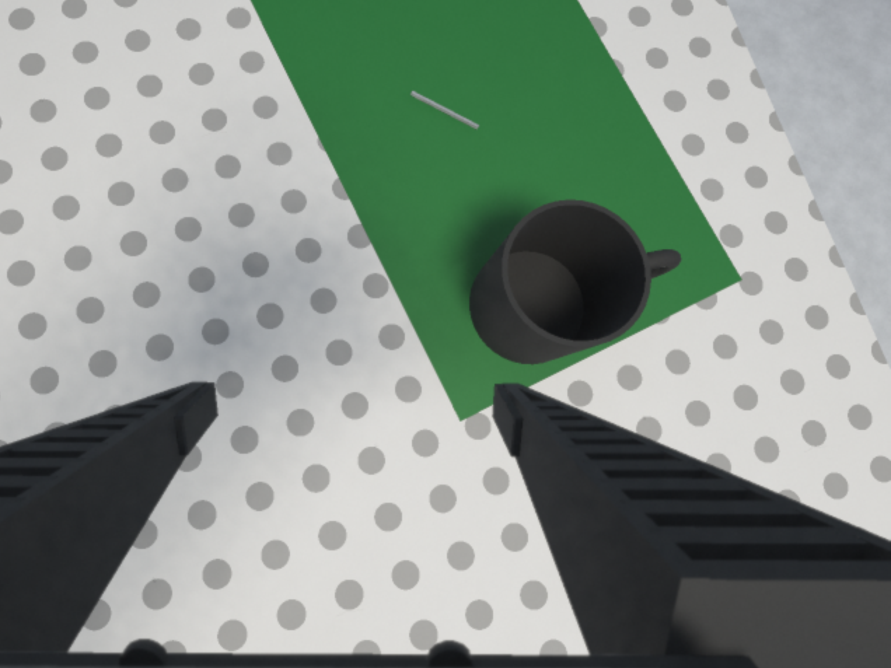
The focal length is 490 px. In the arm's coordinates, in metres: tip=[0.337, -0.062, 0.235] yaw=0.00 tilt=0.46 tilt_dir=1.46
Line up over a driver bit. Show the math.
Driver bit: pixel (444, 109)
Going straight down, the gripper lands at: (356, 411)
Offset right in the picture ≈ 0.058 m
Offset up in the picture ≈ 0.211 m
Picture right, in the arm's axes = (cos(yaw), sin(yaw)) = (cos(0.00), sin(0.00)) = (1.000, 0.000)
Picture up, in the arm's axes = (-sin(yaw), cos(yaw)) = (0.000, 1.000)
Move = offset right × picture right + offset up × picture up = 0.058 × (1.000, 0.000) + 0.211 × (0.000, 1.000) = (0.058, 0.211) m
Target = tip + move = (0.337, -0.062) + (0.058, 0.211) = (0.395, 0.149) m
Length of the move = √(0.058² + 0.211²) = 0.219 m
Lined up before the move (within 0.02 m)? 0.219 ≥ 0.02, so no
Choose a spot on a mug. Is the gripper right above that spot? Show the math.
Mug: pixel (563, 283)
Going straight down, the gripper lands at: (356, 411)
Offset right in the picture ≈ 0.137 m
Offset up in the picture ≈ 0.087 m
Picture right, in the arm's axes = (cos(yaw), sin(yaw)) = (cos(0.00), sin(0.00)) = (1.000, 0.000)
Picture up, in the arm's axes = (-sin(yaw), cos(yaw)) = (0.000, 1.000)
Move = offset right × picture right + offset up × picture up = 0.137 × (1.000, 0.000) + 0.087 × (0.000, 1.000) = (0.137, 0.087) m
Target = tip + move = (0.337, -0.062) + (0.137, 0.087) = (0.474, 0.025) m
Length of the move = √(0.137² + 0.087²) = 0.162 m
Lined up (within 0.02 m)? 0.162 ≥ 0.02, so no
